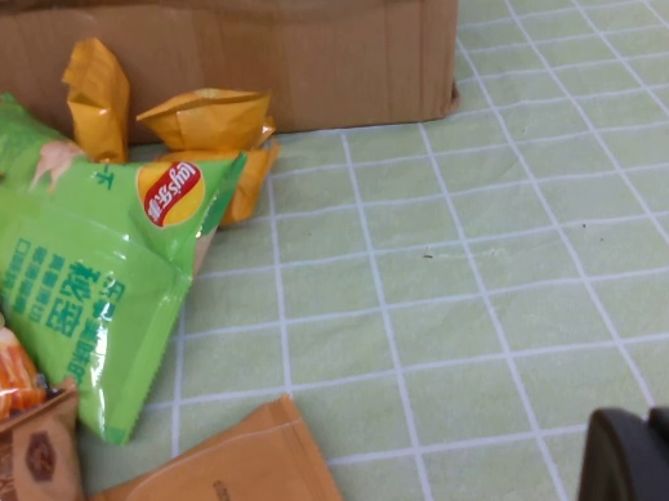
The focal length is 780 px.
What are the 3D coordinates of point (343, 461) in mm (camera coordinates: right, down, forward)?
(4, 84, 310)

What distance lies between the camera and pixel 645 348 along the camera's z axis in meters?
0.34

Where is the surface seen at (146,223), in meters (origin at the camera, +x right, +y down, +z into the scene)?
(-0.079, -0.011, 0.330)

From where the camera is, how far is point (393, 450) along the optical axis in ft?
1.02

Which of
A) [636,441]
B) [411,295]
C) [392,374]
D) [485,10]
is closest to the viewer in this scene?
[636,441]

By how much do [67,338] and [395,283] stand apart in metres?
0.15

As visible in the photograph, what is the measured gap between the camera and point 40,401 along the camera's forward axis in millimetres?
308

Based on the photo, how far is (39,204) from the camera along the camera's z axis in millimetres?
339

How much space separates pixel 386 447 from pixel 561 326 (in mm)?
102

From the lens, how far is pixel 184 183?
346 mm

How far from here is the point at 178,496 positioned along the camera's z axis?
0.28m

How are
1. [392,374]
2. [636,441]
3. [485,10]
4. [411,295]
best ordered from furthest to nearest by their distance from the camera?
[485,10] → [411,295] → [392,374] → [636,441]

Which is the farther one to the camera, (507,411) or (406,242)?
(406,242)

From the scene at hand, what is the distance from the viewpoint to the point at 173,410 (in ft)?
1.10

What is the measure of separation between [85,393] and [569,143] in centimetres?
30.6

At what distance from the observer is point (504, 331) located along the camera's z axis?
1.165ft

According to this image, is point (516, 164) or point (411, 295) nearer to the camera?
point (411, 295)

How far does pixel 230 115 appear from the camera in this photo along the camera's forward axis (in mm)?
425

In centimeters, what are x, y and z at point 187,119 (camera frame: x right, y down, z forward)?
(-7.9, -7.1, 42.0)

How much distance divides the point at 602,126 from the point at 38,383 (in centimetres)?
34.7

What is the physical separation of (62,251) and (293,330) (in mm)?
108

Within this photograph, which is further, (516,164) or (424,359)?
(516,164)

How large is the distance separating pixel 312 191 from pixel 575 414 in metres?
0.20
